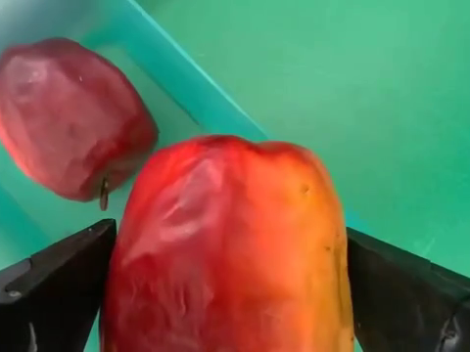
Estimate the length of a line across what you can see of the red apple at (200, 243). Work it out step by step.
Physical size ≈ 5.9 cm
Edges: (117, 243), (346, 243)
Size in pixels = 346 − 117 = 229 px
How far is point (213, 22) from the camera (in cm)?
18.4
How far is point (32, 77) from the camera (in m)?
0.137
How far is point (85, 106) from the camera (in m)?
0.137
